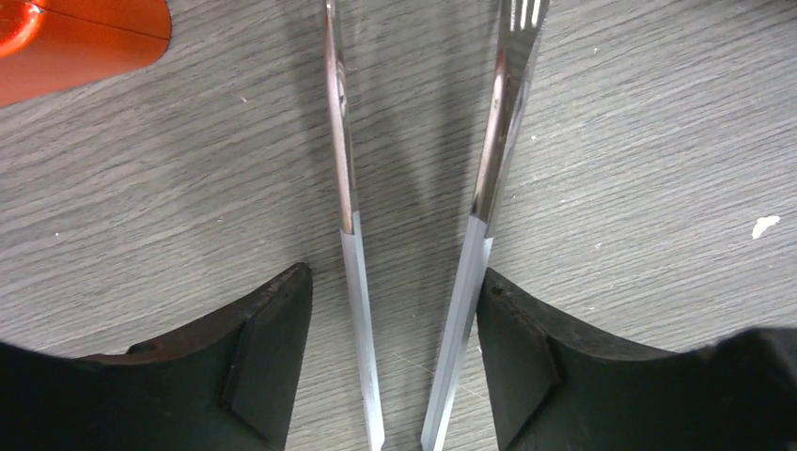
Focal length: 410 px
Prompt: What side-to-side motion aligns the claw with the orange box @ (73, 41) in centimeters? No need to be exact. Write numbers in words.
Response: Left by seven centimetres.

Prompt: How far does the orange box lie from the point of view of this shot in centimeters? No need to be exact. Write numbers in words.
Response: Nine centimetres.

